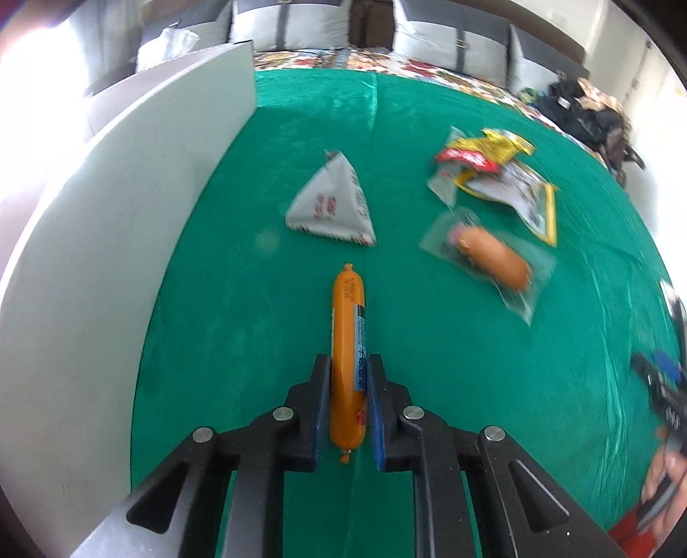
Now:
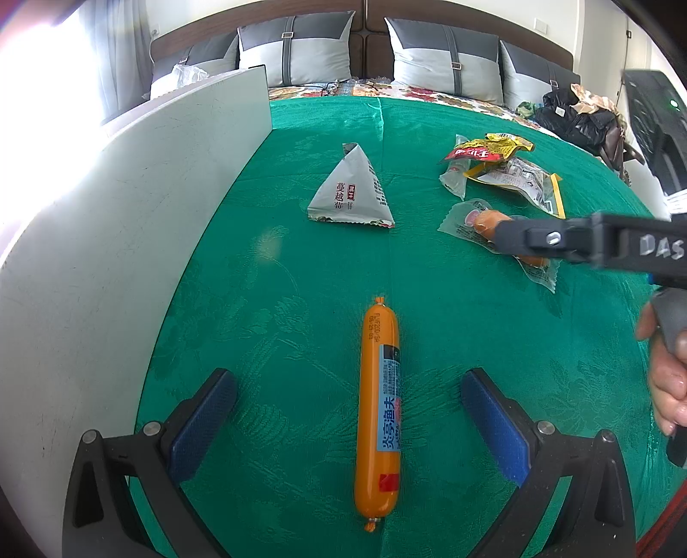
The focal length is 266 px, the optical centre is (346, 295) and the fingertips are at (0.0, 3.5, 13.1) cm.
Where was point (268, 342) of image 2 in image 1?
[246, 366]
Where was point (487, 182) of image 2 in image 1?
[478, 191]
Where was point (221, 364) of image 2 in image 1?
[203, 387]
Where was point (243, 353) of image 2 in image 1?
[223, 377]
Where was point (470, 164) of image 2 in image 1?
[462, 168]
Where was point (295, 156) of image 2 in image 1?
[278, 143]
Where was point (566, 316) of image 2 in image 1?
[538, 347]
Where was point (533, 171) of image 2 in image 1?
[529, 180]
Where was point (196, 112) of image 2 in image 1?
[176, 104]
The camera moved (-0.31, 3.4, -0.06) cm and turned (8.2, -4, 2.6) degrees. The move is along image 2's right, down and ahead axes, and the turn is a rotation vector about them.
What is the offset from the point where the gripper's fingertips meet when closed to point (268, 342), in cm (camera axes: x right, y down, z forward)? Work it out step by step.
Same point in image 1: (246, 366)
Lens distortion: small
With the camera's turn undone = (246, 366) rotated by (-8.2, 4, -2.6) degrees = (266, 411)
Shift in y = 411 - 342 = 69 px
Pixels from centre = 411 - 295 = 116 px
Depth = (focal length * move down - pixels from centre * move ahead) / shift = (266 * 3.4 - 116 * (-0.06)) / 69 = (904.4 - (-6.96)) / 69 = 911.36 / 69 = 13.2 cm
Right of the camera: about -4.1 cm
Down from the camera: about 2.4 cm
Offset = (right, down, depth) - fingertips = (-4.1, 2.4, 13.2) - (0.0, 3.5, 13.1) = (-4.1, -1.1, 0.1) cm
Is that point where the fingertips would close? maybe
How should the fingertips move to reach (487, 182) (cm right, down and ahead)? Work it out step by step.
Same point in image 1: (478, 191)
Lens distortion: too large to triangulate
Estimated depth: about 18.9 cm
Right of the camera: about 12.1 cm
Down from the camera: about -9.7 cm
Offset = (right, down, depth) - fingertips = (12.1, -9.7, 18.9) - (0.0, 3.5, 13.1) = (12.1, -13.2, 5.8) cm
Is that point where the fingertips would close? no
